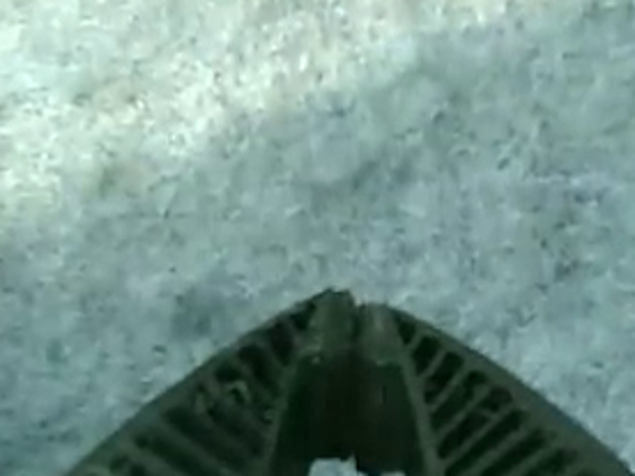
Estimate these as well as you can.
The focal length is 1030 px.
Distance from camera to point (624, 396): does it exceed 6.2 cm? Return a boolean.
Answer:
true
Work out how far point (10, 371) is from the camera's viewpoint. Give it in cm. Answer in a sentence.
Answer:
The z-distance from the camera to point (10, 371) is 15.5 cm.
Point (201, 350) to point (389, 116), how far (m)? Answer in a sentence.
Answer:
The estimated distance from point (389, 116) to point (201, 350) is 0.042 m.
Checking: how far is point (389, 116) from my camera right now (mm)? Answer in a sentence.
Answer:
The camera sees point (389, 116) at a depth of 149 mm.
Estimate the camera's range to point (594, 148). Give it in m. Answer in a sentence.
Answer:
Point (594, 148) has a depth from the camera of 0.145 m.
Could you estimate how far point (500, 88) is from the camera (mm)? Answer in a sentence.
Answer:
The z-distance from the camera to point (500, 88) is 147 mm.
